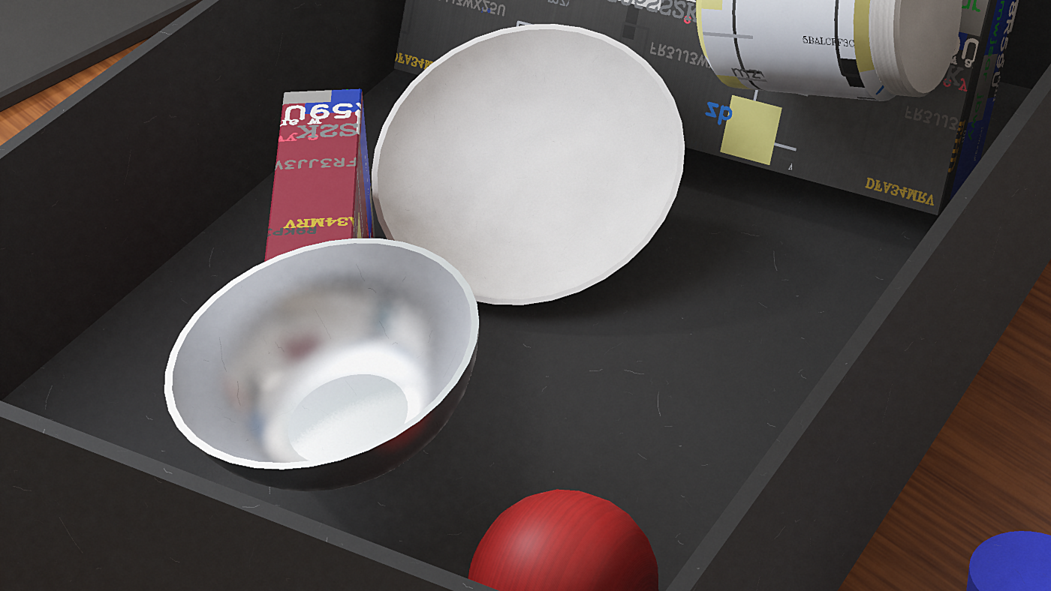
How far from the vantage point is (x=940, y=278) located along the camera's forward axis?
905mm

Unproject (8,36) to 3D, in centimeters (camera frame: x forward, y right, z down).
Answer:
(128.0, -30.5, -15.3)

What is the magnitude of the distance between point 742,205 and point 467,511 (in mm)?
269

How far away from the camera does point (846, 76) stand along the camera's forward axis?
1001 mm

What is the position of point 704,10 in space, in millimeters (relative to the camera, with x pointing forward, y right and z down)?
(1021, 84, -135)

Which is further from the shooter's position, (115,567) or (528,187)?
(528,187)

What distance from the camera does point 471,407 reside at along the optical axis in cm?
99.8

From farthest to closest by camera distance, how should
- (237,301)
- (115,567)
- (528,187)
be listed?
1. (528,187)
2. (237,301)
3. (115,567)

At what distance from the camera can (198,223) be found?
1.116 metres

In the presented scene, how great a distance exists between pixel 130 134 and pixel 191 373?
0.669ft

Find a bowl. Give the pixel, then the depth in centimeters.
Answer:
[325, 364], 91.3 centimeters

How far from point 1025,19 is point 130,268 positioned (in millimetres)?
502

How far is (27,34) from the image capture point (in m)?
1.282

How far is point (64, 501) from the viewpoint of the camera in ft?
2.712

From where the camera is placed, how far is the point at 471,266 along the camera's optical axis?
1.082 meters

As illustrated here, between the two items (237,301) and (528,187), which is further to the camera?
(528,187)

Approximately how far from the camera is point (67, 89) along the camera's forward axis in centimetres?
125.2

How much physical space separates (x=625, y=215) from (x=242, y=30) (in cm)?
21.7
